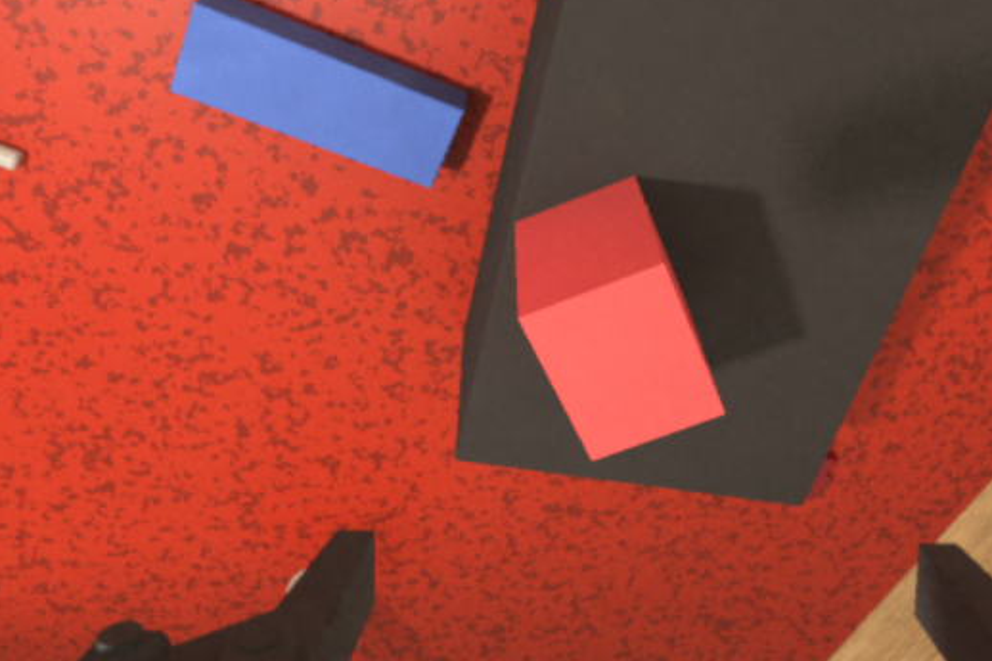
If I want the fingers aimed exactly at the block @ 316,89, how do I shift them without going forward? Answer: left 4.1 inches, up 2.9 inches
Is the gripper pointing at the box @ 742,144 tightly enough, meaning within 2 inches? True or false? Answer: false
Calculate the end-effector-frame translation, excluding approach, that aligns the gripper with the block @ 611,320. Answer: left 0.0 inches, up 0.4 inches
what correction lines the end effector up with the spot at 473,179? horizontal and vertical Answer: left 2.1 inches, up 1.5 inches
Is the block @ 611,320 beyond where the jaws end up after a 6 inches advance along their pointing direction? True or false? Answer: false
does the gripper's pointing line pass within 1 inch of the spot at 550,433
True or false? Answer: false
